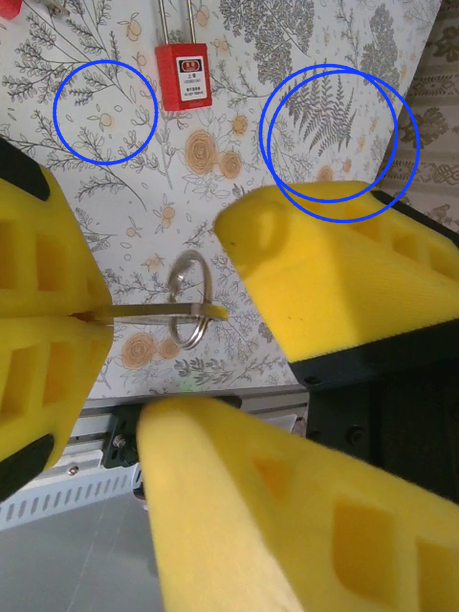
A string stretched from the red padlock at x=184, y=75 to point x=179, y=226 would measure 12.7 centimeters.
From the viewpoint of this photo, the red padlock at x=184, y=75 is 29.2 centimeters away.
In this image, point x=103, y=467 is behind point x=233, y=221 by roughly 31.0 centimeters.
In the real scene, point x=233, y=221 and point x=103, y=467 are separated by 38.4 centimeters, point to point.
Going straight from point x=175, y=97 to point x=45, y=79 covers 9.6 centimeters.
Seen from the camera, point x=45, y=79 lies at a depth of 24.7 centimeters.
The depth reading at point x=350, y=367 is 11.6 centimeters.
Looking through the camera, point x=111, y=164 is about 29.7 centimeters away.
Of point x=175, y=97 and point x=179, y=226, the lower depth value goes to point x=175, y=97.
